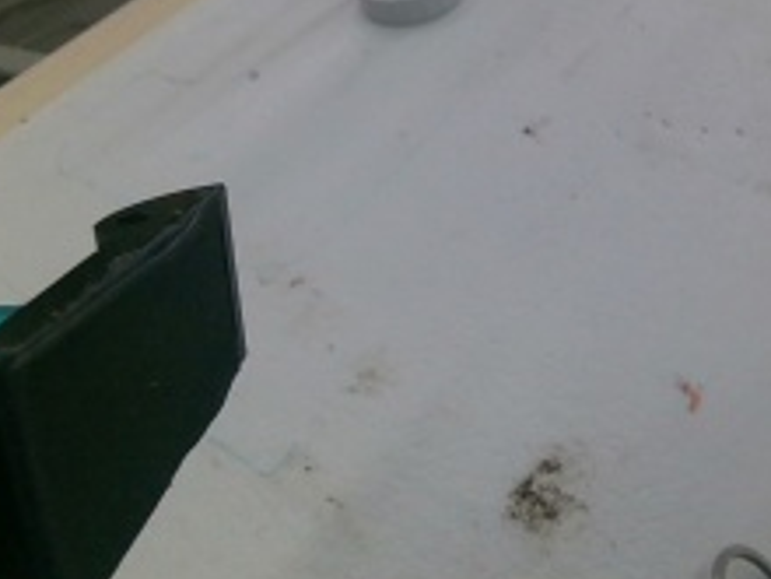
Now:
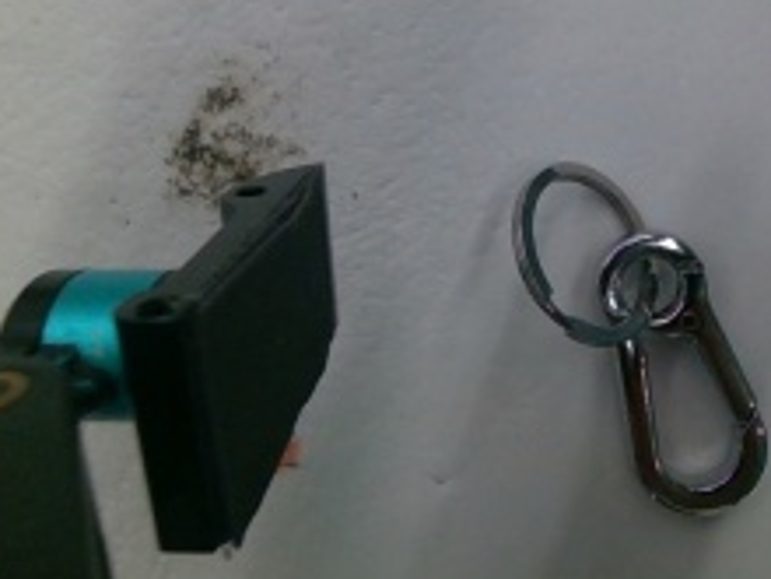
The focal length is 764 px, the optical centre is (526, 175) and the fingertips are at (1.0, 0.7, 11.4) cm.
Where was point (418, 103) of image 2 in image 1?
[663, 497]
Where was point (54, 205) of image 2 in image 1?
[440, 504]
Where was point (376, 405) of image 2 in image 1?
out of view
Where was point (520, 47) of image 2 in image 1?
[732, 478]
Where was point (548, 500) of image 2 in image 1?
out of view
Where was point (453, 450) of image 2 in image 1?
out of view
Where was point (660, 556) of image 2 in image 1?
out of view
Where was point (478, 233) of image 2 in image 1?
out of view
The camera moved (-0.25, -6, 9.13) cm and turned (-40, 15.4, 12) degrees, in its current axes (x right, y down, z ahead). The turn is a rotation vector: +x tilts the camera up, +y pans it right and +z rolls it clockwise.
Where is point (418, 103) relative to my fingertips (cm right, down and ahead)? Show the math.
Same point in image 1: (663, 497)
Lens distortion: small
Without the rotation = (663, 497) rotated by (40, -15.4, -12) degrees = (452, -73)
Disparity in y = -73 - 103 = -176 px
Pixels from centre = -73 - 175 = -248 px
Depth = (focal length * move down - pixels from centre * move ahead) / disparity = (764 * (-6) - (-248) * 9.13) / (-176) = (-4584 - (-2264.24)) / (-176) = -2319.76 / (-176) = 13.2 cm
Right of the camera = (x - centre x) * depth / focal length = (418 - 526) * 13.2 / 764 = -1.9 cm
Down from the camera = (y - centre y) * depth / focal length = (103 - 175) * 13.2 / 764 = -1.2 cm
From the fingertips = (right, down, depth) - fingertips = (-1.9, -1.2, 13.2) - (1.0, 0.7, 11.4) = (-2.9, -1.9, 1.8) cm
Would closing now pinch that exact spot? no
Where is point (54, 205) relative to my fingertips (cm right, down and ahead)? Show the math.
Same point in image 1: (440, 504)
Lens distortion: small
Without the rotation = (440, 504) rotated by (40, -15.4, -12) degrees = (238, -17)
Disparity in y = -17 - 205 = -222 px
Pixels from centre = -17 - 175 = -192 px
Depth = (focal length * move down - pixels from centre * move ahead) / disparity = (764 * (-6) - (-192) * 9.13) / (-222) = (-4584 - (-1752.96)) / (-222) = -2831.04 / (-222) = 12.8 cm
Right of the camera = (x - centre x) * depth / focal length = (54 - 526) * 12.8 / 764 = -7.9 cm
Down from the camera = (y - centre y) * depth / focal length = (205 - 175) * 12.8 / 764 = 0.5 cm
From the fingertips = (right, down, depth) - fingertips = (-7.9, 0.5, 12.8) - (1.0, 0.7, 11.4) = (-8.9, -0.2, 1.4) cm
Would closing now pinch that exact spot? no
